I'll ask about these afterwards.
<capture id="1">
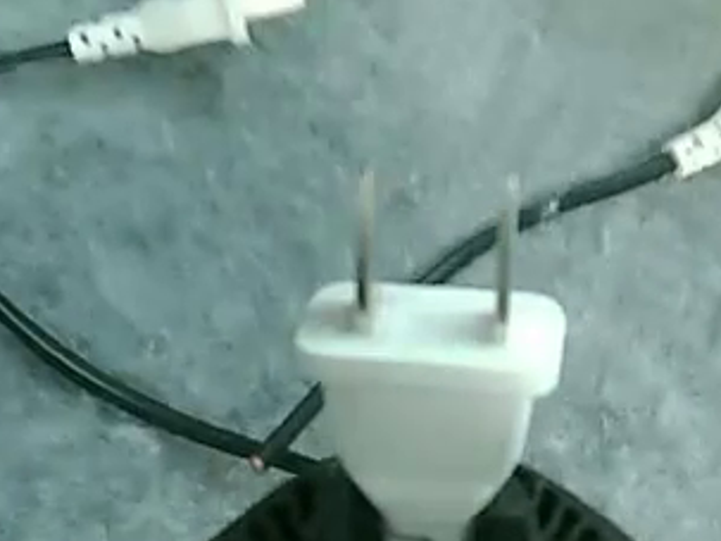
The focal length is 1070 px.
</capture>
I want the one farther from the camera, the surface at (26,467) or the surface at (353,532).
The surface at (26,467)
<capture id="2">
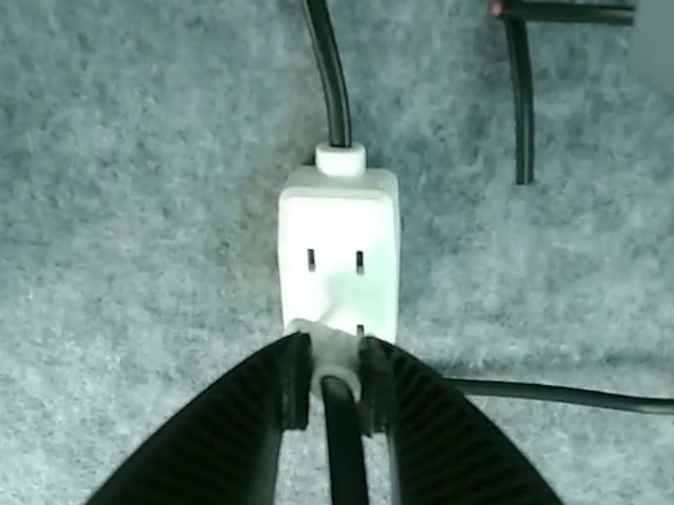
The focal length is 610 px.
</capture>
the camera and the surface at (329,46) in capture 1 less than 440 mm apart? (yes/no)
Yes
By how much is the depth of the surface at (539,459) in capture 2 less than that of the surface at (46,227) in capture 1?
48 mm
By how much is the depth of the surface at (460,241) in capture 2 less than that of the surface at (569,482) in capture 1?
72 mm
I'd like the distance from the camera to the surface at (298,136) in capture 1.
254 mm
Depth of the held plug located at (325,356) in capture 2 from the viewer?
131 mm
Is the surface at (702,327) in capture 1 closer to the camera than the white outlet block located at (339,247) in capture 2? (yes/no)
No
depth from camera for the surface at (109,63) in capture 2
151 mm
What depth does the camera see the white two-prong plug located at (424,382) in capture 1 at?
103 mm
